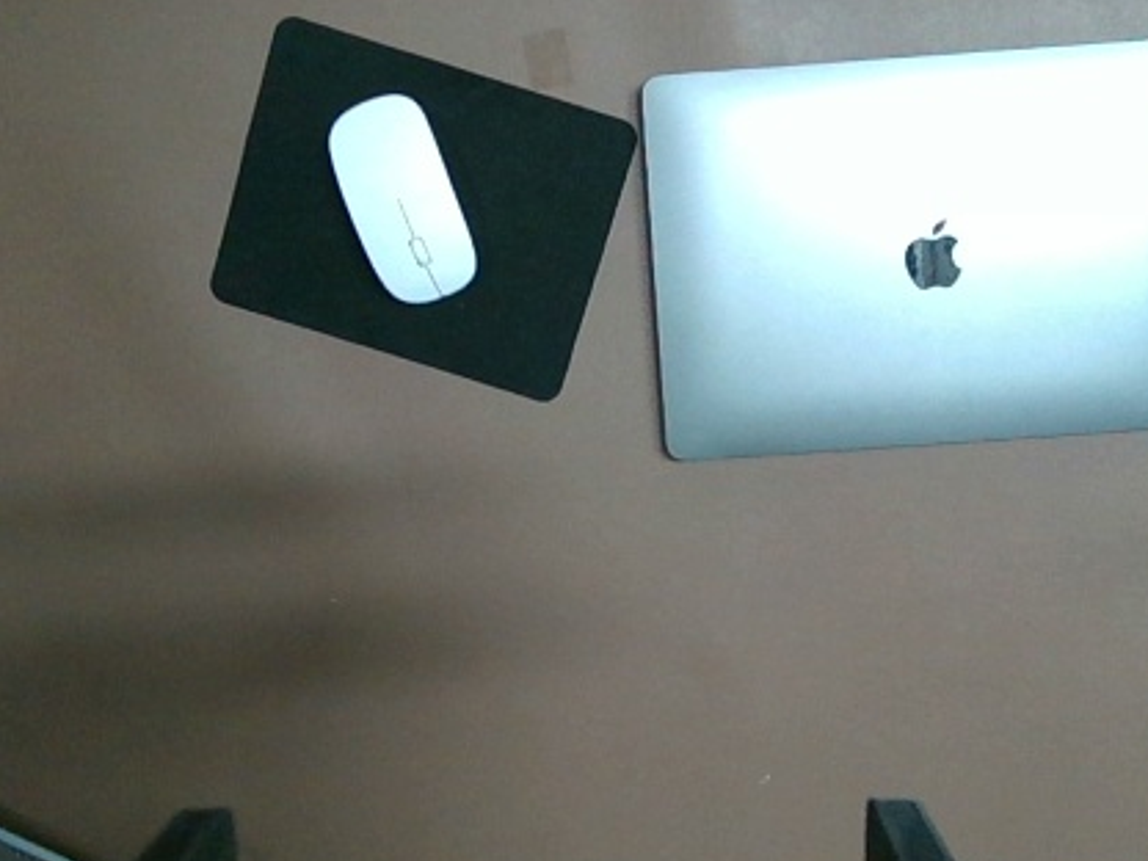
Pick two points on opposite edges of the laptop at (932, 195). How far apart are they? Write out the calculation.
Actual size ≈ 20.9 cm
Endpoints: (923, 58), (949, 441)
Size in pixels = √((949 − 923)² + (441 − 58)²) = 384 px
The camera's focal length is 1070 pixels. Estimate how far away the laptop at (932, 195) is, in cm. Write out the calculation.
Depth = focal length × actual size ÷ size in pixels = 1070 × 20.9 ÷ 384 = 58.2 cm
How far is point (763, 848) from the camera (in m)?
0.651
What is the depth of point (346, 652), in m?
0.638
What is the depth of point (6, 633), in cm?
64.2
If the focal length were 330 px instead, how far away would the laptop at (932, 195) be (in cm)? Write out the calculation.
Depth = focal length × actual size ÷ size in pixels = 330 × 20.9 ÷ 384 = 18.0 cm
